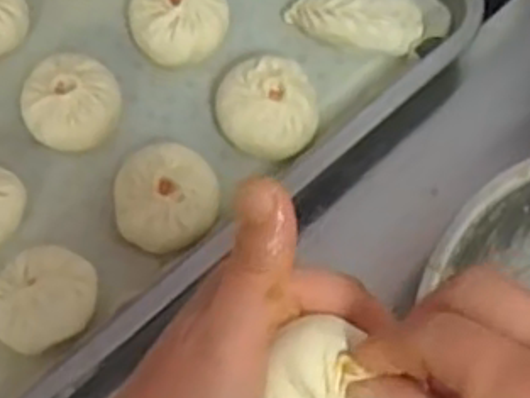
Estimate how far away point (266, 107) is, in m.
0.609
